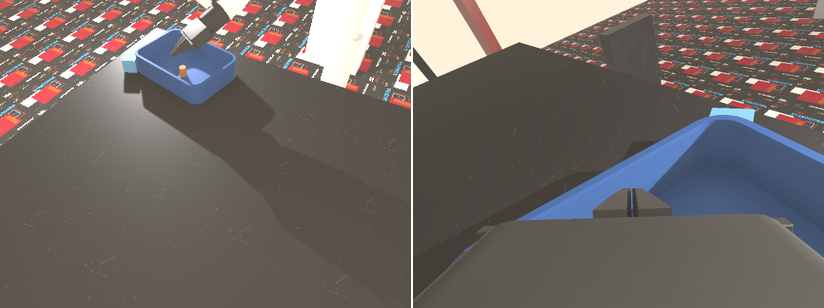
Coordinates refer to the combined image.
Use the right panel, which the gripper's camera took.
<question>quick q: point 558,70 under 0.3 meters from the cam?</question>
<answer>No</answer>
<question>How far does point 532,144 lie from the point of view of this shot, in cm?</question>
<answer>36.8 centimeters</answer>
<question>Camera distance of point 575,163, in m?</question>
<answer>0.306 meters</answer>
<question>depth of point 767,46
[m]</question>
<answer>2.263 meters</answer>
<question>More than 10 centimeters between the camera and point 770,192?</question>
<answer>Yes</answer>
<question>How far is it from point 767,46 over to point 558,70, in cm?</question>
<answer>242.6 centimeters</answer>
